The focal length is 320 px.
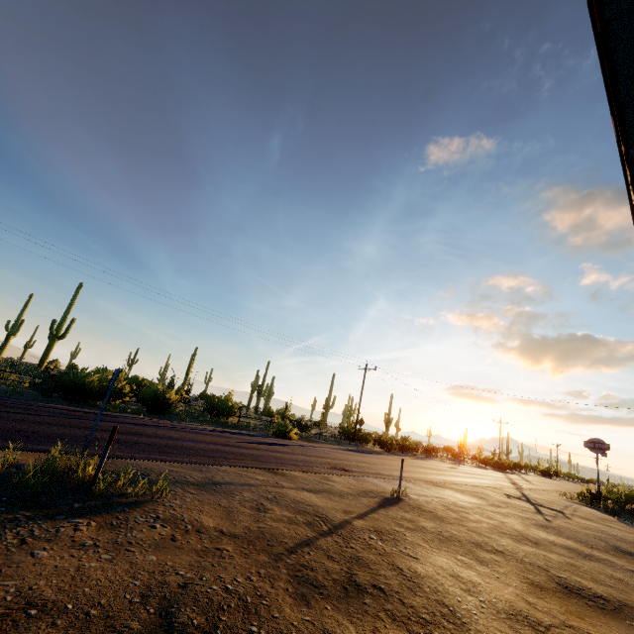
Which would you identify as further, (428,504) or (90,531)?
(428,504)

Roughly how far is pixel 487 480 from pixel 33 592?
2637cm

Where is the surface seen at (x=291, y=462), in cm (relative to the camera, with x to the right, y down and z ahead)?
(-90, 518, 1132)

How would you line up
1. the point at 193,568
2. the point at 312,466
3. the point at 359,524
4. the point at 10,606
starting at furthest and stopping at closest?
the point at 312,466
the point at 359,524
the point at 193,568
the point at 10,606

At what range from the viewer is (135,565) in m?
3.29

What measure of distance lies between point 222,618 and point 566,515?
722 inches

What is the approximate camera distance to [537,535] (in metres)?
9.00

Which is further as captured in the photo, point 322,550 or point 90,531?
point 322,550

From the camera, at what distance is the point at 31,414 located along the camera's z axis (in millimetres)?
9344

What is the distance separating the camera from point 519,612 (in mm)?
4316

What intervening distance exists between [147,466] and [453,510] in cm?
885

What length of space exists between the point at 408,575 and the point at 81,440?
7.55 metres

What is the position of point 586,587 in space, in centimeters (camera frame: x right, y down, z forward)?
(506, 508, 594)

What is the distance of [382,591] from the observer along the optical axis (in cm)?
395

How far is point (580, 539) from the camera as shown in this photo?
33.6ft

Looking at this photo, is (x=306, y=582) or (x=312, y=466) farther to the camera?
(x=312, y=466)

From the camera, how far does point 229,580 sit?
3.37 metres

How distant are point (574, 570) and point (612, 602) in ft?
4.37

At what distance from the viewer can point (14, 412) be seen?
29.8 ft

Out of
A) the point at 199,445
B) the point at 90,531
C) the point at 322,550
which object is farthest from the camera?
the point at 199,445

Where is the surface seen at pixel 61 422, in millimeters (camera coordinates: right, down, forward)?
(-7380, 3053, 9172)

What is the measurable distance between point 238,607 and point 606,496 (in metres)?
31.7

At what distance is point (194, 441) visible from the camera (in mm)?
11164
